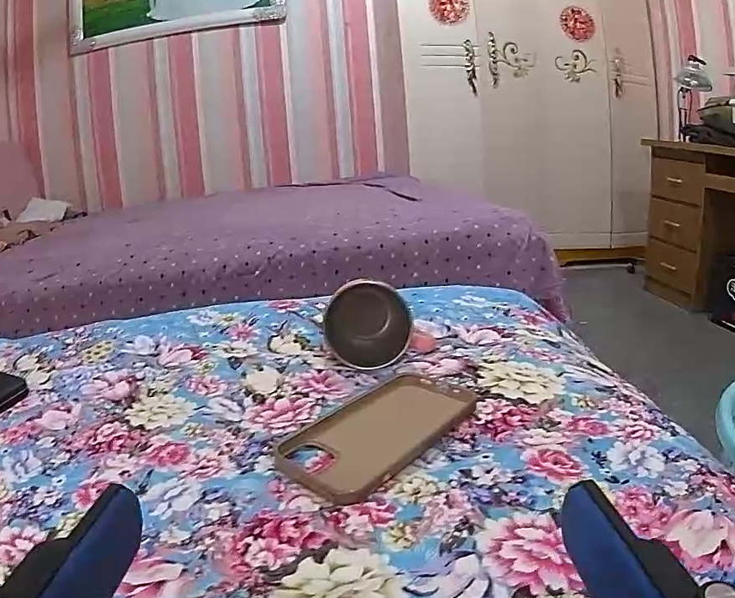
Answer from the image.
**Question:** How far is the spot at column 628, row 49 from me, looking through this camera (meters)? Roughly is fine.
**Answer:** 2.5 meters

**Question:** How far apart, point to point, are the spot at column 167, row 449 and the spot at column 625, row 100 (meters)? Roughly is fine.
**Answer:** 3.1 meters

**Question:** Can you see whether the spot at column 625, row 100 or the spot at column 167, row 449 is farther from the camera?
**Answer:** The spot at column 625, row 100

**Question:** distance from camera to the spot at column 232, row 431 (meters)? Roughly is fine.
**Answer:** 0.4 meters

